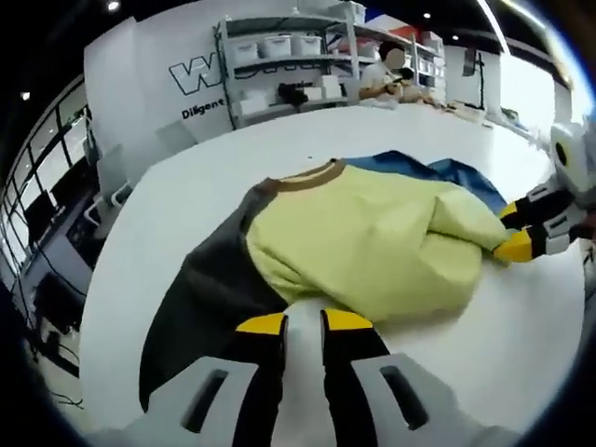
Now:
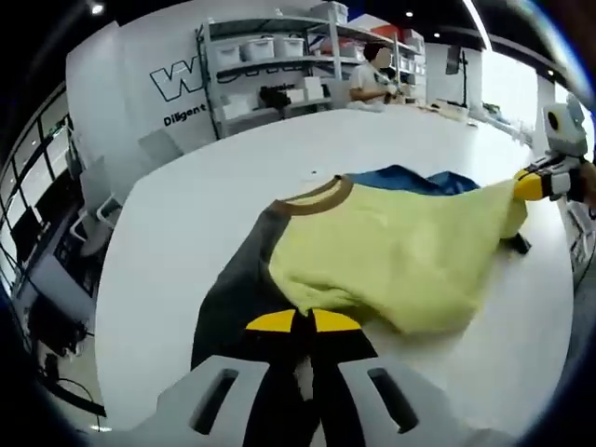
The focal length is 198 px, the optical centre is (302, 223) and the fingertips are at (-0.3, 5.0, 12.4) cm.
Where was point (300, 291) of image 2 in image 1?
[271, 264]
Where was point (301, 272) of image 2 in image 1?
[275, 244]
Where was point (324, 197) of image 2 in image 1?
[314, 176]
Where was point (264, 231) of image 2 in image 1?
[250, 205]
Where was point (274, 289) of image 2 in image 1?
[248, 259]
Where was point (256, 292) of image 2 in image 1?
[232, 260]
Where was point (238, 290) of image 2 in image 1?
[216, 257]
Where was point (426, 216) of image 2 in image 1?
[418, 197]
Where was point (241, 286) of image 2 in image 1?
[220, 253]
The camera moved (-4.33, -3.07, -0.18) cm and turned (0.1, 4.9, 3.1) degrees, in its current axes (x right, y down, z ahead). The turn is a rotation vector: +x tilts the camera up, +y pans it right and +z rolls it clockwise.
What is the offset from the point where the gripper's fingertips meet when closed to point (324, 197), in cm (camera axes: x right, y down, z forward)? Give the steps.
Same point in image 1: (314, 176)
Lens distortion: small
Corrected for the turn = (314, 176) rotated by (-0.1, -4.9, -3.1) degrees = (295, 176)
Disparity in x = 295 - 324 = -29 px
Pixels from centre = 295 - 302 = -7 px
Depth = (focal length * move right - pixels from centre * move ahead) / disparity = (198 * (-4.33) - (-7) * (-0.18)) / (-29) = (-857.34 - 1.26) / (-29) = -858.6 / (-29) = 29.6 cm
Right of the camera = (x - centre x) * depth / focal length = (324 - 302) * 29.6 / 198 = 3.3 cm
Down from the camera = (y - centre y) * depth / focal length = (197 - 223) * 29.6 / 198 = -3.9 cm
Offset = (right, down, depth) - fingertips = (3.3, -3.9, 29.6) - (-0.3, 5.0, 12.4) = (3.6, -8.9, 17.2) cm
Between the fingers? no
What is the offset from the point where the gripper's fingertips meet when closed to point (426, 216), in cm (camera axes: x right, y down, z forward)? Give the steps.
Same point in image 1: (418, 197)
Lens distortion: too large to triangulate
Depth: about 22.8 cm
Right of the camera: about 16.5 cm
Down from the camera: about -0.9 cm
Offset = (right, down, depth) - fingertips = (16.5, -0.9, 22.8) - (-0.3, 5.0, 12.4) = (16.8, -5.9, 10.4) cm
Between the fingers? no
